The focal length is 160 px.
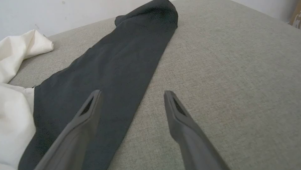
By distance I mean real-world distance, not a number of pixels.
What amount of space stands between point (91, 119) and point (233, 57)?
200mm

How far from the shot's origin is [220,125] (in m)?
0.154

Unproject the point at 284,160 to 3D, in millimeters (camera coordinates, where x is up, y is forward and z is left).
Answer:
(-60, 134, -106)

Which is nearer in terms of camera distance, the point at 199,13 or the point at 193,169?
the point at 193,169

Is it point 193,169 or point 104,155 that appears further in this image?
point 104,155

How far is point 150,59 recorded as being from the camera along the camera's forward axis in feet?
0.711

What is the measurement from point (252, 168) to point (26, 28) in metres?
0.678

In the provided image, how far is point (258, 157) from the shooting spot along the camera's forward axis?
0.446 feet

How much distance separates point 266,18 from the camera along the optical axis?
0.284 metres

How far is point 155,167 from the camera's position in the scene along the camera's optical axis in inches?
5.37

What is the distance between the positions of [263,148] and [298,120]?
0.047 metres

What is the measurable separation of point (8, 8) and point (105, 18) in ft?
1.028

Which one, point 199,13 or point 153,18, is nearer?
point 153,18

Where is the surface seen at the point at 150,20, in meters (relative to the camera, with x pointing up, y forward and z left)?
(0.111, 0.263, 0.001)

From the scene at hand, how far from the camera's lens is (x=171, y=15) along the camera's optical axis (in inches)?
10.29

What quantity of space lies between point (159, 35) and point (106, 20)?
191 millimetres

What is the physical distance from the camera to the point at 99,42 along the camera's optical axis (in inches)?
9.99

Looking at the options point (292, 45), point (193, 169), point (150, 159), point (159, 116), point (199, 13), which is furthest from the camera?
point (199, 13)

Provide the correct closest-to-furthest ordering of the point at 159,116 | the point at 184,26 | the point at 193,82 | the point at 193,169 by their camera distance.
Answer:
the point at 193,169
the point at 159,116
the point at 193,82
the point at 184,26

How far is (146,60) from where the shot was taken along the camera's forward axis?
0.705 ft

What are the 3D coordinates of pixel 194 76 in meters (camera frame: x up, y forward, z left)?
(0.011, 0.195, -0.053)

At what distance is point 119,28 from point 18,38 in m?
0.193

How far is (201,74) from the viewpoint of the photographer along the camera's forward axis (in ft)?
0.641
